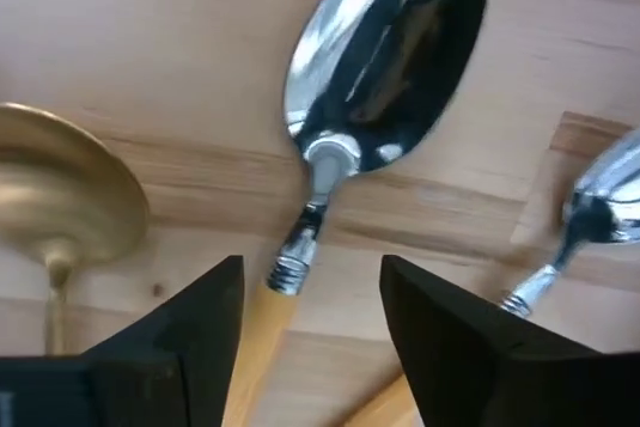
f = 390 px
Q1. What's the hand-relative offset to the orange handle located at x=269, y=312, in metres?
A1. Left by 0.015 meters, then down by 0.018 meters, then forward by 0.007 meters

